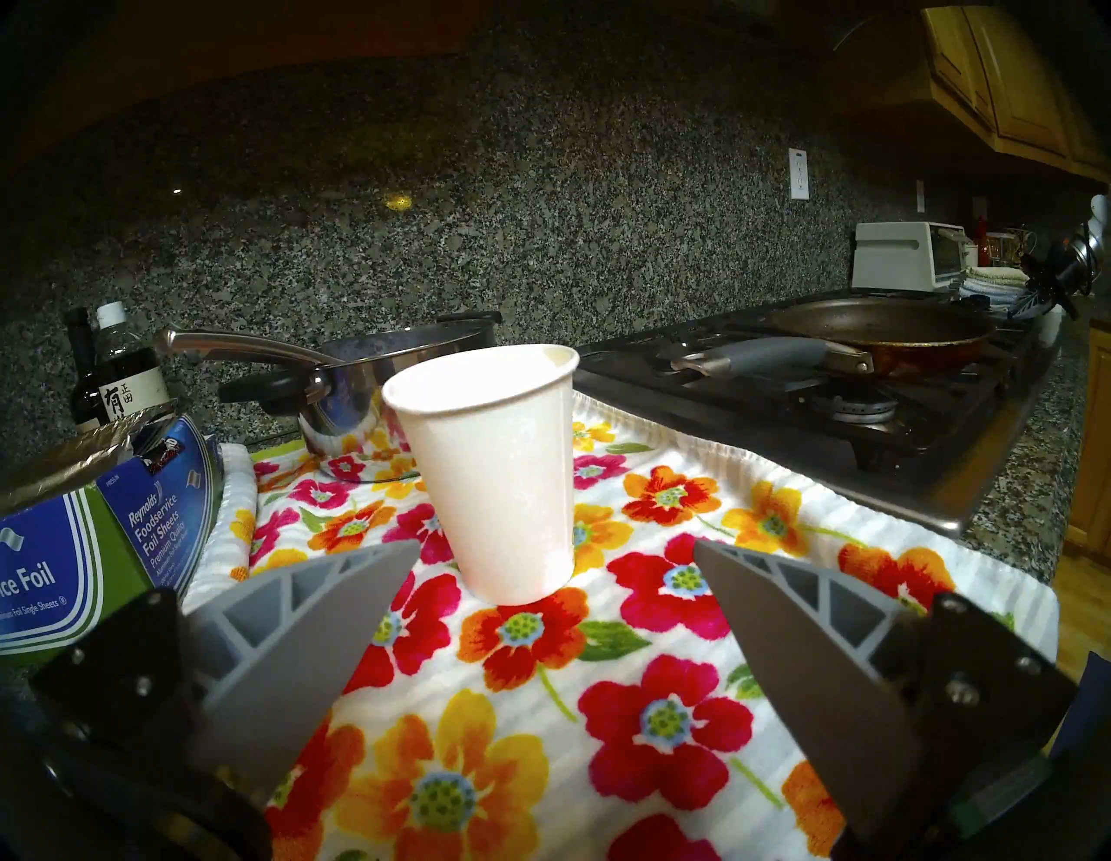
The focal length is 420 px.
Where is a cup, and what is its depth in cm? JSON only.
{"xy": [484, 417], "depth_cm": 14.8}
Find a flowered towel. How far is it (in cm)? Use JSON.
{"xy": [592, 721], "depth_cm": 13.1}
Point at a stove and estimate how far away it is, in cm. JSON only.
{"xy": [916, 449], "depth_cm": 22.3}
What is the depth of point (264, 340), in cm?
25.3
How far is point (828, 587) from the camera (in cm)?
7.5
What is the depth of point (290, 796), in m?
0.105
